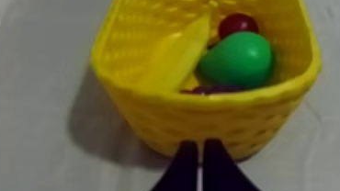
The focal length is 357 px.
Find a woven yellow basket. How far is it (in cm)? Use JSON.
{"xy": [250, 124], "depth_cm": 26.2}
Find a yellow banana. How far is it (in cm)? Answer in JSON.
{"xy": [176, 56], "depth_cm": 37.6}
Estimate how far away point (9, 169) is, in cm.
30.0
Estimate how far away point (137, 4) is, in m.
0.375
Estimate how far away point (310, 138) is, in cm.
33.0
